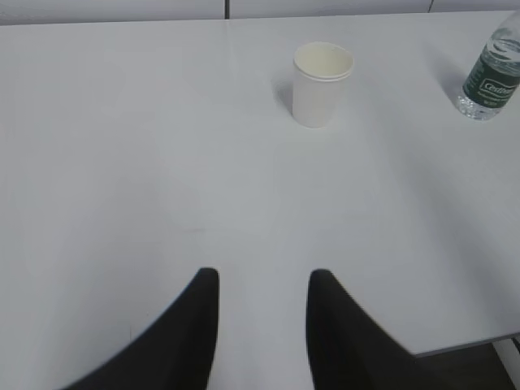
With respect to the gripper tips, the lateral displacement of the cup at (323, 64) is 3.0 in to the right.
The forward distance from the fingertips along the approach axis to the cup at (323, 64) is 16.7 in.
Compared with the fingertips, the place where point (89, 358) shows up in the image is lower.
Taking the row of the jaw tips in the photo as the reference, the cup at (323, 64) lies above it.
